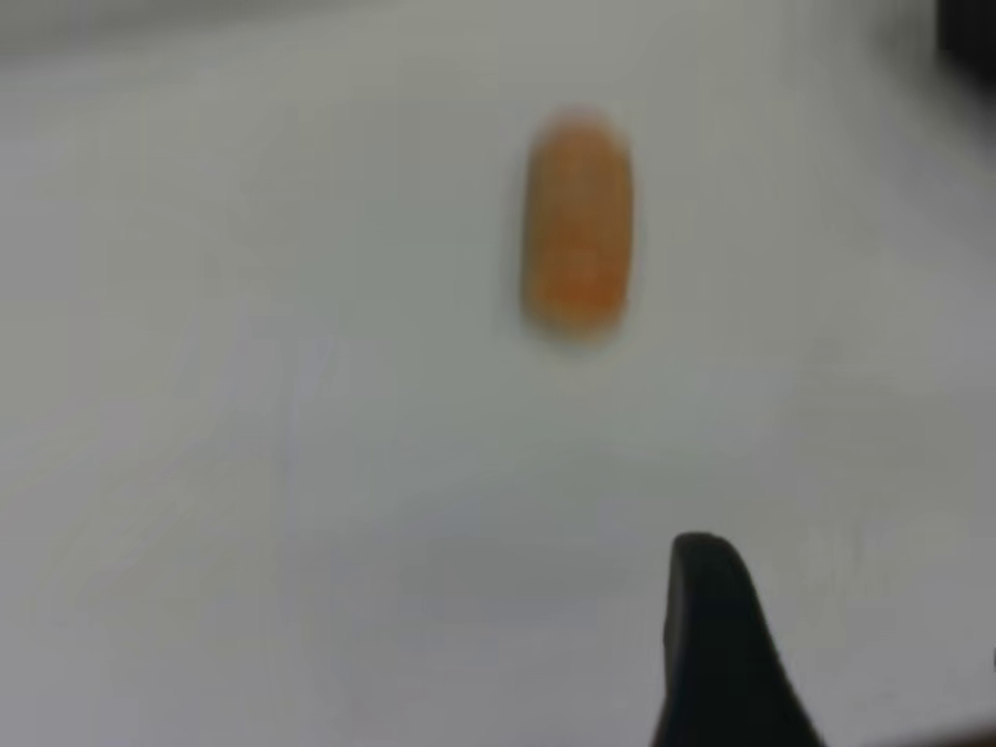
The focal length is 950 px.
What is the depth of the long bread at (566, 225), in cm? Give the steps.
Actual size ≈ 6.2 cm
Edges: (523, 224), (632, 228)
Apparent size = sqrt((632 - 523)^2 + (228 - 224)^2) = 109 px
Depth = focal length * actual size / apparent size = 950 * 6.2 / 109 = 54.0 cm
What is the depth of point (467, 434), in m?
0.508
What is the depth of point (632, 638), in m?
0.446
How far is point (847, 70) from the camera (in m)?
0.629
